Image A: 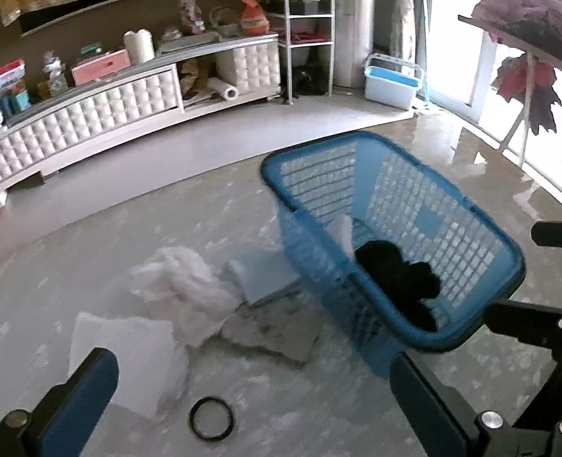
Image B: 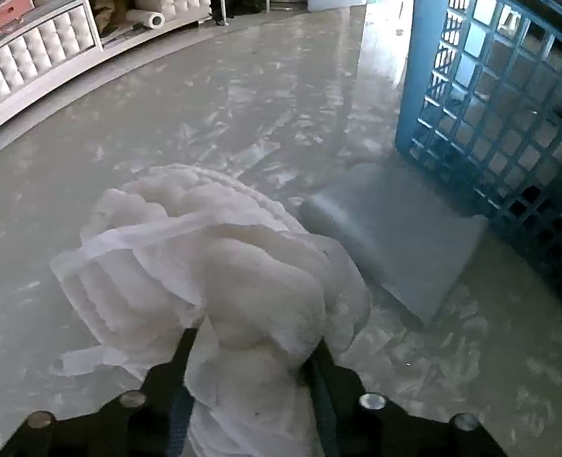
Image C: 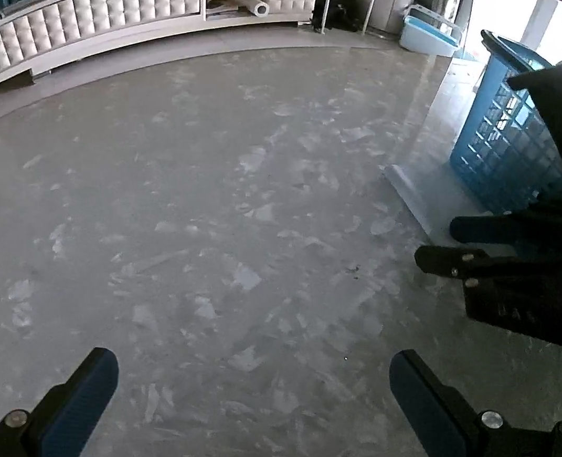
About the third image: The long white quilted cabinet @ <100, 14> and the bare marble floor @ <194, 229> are 127.7 centimeters apart.
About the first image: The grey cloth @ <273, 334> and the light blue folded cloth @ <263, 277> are 7.7 centimeters apart.
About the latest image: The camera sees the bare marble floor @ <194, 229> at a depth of 18.5 centimeters.
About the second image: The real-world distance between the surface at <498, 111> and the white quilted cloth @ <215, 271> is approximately 13.7 centimeters.
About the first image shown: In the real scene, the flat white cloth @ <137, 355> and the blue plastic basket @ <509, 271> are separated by 36.4 centimeters, point to point.
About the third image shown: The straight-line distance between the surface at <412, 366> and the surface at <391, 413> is 7.5 centimeters.
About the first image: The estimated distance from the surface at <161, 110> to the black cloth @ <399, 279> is 145.8 centimeters.
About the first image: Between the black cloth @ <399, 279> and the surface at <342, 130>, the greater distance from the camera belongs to the surface at <342, 130>.
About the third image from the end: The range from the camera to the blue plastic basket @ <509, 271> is 24.1 centimeters.
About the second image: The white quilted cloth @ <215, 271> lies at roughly 10.0 centimeters from the camera.
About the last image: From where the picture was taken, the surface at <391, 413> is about 14.0 centimeters away.
